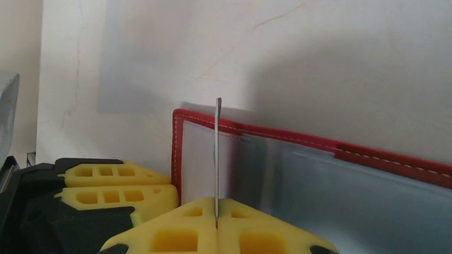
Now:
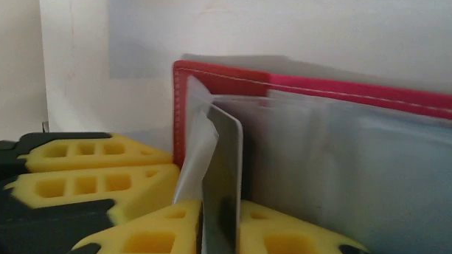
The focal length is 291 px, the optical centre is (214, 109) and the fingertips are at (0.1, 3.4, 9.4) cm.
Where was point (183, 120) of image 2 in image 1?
[180, 153]
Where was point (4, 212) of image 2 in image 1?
[59, 211]
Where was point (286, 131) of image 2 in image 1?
[253, 159]
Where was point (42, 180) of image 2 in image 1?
[80, 192]
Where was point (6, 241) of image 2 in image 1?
[60, 232]
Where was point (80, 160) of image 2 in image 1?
[103, 179]
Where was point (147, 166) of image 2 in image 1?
[152, 185]
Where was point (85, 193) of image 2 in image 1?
[112, 202]
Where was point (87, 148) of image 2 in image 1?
[106, 171]
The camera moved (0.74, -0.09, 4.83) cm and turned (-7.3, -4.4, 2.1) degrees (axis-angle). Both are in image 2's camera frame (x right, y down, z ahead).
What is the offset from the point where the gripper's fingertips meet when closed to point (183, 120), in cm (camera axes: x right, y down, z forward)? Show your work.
Match in image 1: (180, 153)
Lens distortion: small
Without the rotation = (180, 153) rotated by (7.3, 4.4, -2.1) degrees = (204, 116)
Disparity in x = 204 - 183 = 21 px
Pixels from centre = 204 - 214 = -10 px
Depth = (focal length * move right - pixels from centre * move ahead) / disparity = (291 * 0.74 - (-10) * 4.83) / 21 = (215.34 - (-48.3)) / 21 = 263.64 / 21 = 12.6 cm
Right of the camera = (x - centre x) * depth / focal length = (183 - 214) * 12.6 / 291 = -1.3 cm
Down from the camera = (y - centre y) * depth / focal length = (120 - 109) * 12.6 / 291 = 0.5 cm
From the fingertips = (right, down, depth) - fingertips = (-1.3, 0.5, 12.6) - (0.1, 3.4, 9.4) = (-1.4, -2.9, 3.2) cm
If I closed now, would that point be between the fingertips? no
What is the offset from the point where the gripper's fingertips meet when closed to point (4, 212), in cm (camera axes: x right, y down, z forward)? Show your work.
Match in image 1: (59, 211)
Lens distortion: small
Without the rotation = (59, 211) rotated by (7.3, 4.4, -2.1) degrees = (94, 173)
Disparity in x = 94 - 4 = 90 px
Pixels from centre = 94 - 214 = -120 px
Depth = (focal length * move right - pixels from centre * move ahead) / disparity = (291 * 0.74 - (-120) * 4.83) / 90 = (215.34 - (-579.6)) / 90 = 794.94 / 90 = 8.8 cm
Right of the camera = (x - centre x) * depth / focal length = (4 - 214) * 8.8 / 291 = -6.4 cm
Down from the camera = (y - centre y) * depth / focal length = (212 - 109) * 8.8 / 291 = 3.1 cm
From the fingertips = (right, down, depth) - fingertips = (-6.4, 3.1, 8.8) - (0.1, 3.4, 9.4) = (-6.5, -0.3, -0.6) cm
If I closed now, would that point be between the fingertips? no
